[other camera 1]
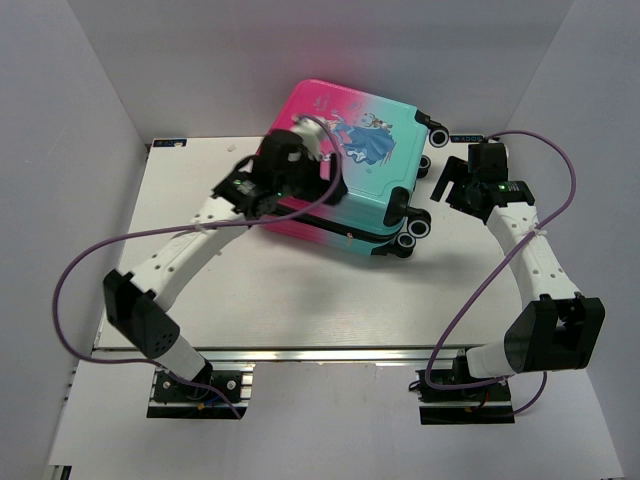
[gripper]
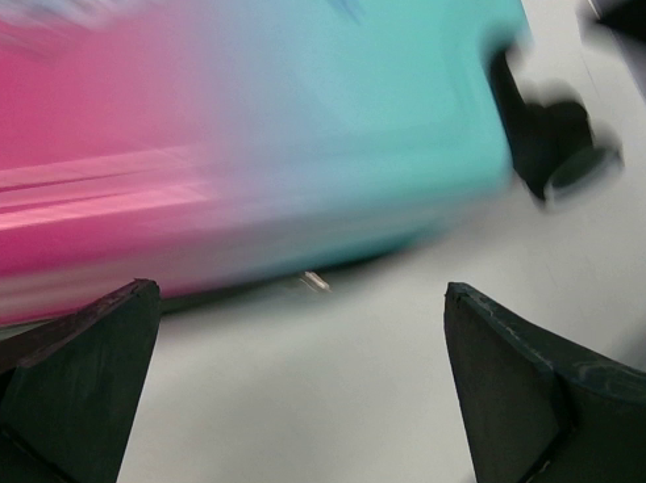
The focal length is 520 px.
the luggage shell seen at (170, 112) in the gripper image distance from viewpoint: 182 millimeters
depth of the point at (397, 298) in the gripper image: 448 millimeters
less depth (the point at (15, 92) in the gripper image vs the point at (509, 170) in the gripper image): the point at (15, 92) in the gripper image
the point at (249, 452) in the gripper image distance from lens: 397 millimeters
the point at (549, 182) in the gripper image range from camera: 287 millimeters
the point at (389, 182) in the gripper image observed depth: 208 millimeters
